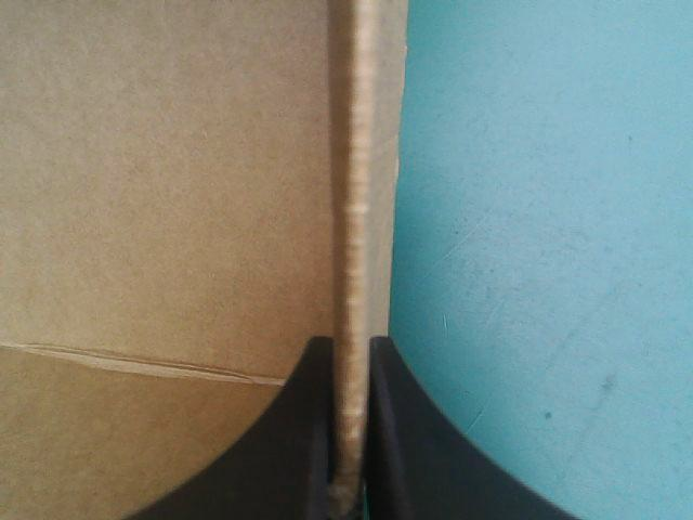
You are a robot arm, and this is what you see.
Seen from the camera, the spot at [165, 208] lies at a depth of 169 mm.
Seen from the camera, the spot at [632, 112] lies at a depth of 327 mm.
Seen from the camera, the spot at [539, 426] lies at a depth of 306 mm.
Seen from the camera, the spot at [88, 229] lies at a depth of 174 mm.
